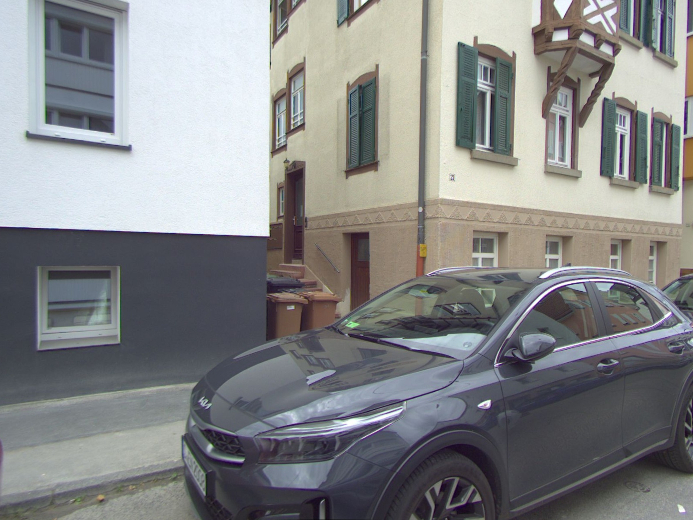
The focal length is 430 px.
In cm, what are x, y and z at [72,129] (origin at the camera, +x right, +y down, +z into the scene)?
(-277, -127, 422)

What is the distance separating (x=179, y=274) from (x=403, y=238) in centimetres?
419

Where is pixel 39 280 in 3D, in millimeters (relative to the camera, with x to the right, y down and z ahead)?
(-3234, 202, 4371)

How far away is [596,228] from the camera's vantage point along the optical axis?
385 inches

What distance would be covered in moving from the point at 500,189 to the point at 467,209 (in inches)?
40.2

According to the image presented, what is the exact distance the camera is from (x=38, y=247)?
3980 millimetres

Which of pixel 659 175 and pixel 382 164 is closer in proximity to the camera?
pixel 382 164

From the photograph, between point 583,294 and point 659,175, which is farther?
point 659,175

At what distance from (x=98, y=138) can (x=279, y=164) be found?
7.97m

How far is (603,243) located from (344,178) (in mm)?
6097

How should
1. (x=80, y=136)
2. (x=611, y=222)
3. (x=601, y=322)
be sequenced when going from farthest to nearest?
(x=611, y=222) → (x=80, y=136) → (x=601, y=322)

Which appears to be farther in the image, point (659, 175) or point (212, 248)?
point (659, 175)

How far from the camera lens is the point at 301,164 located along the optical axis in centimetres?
1128

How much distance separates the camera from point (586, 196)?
9543mm

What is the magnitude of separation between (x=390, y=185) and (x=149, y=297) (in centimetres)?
487

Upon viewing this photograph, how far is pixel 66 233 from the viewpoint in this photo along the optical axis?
410 cm

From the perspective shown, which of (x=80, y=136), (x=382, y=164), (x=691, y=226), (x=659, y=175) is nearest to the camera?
(x=80, y=136)

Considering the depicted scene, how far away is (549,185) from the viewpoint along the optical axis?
8.77 meters

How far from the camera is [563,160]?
9211 millimetres

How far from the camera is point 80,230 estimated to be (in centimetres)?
415

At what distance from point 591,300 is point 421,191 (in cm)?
461

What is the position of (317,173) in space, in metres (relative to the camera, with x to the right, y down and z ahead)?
(-0.71, -2.01, 10.30)

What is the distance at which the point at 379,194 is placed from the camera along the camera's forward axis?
827cm
